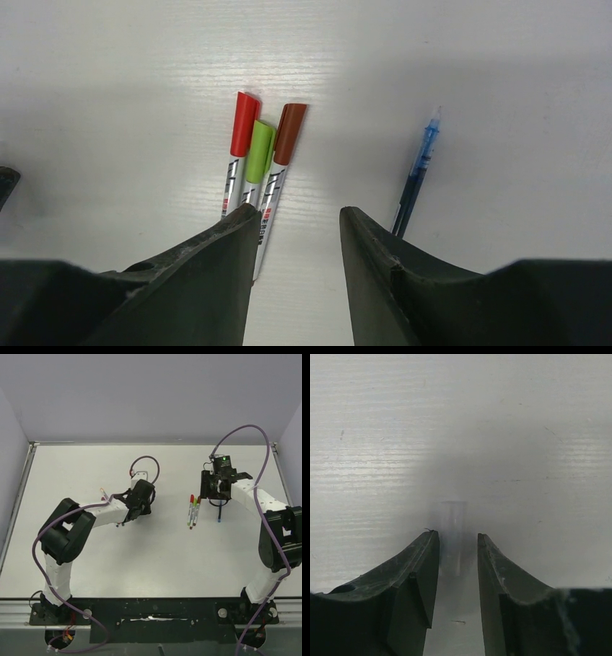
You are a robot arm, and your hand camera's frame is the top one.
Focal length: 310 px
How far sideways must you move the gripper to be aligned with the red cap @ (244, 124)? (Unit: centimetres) Maybe 3.6 cm left.
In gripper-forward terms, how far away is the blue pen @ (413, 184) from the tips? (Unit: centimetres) Roughly 4.2 cm ahead of the tips.
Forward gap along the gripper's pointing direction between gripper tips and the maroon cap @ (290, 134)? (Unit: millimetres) 66 mm from the fingertips.
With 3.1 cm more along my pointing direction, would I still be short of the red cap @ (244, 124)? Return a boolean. True
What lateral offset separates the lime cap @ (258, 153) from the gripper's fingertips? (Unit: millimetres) 27 mm left or so.
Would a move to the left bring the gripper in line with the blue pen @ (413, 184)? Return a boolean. False
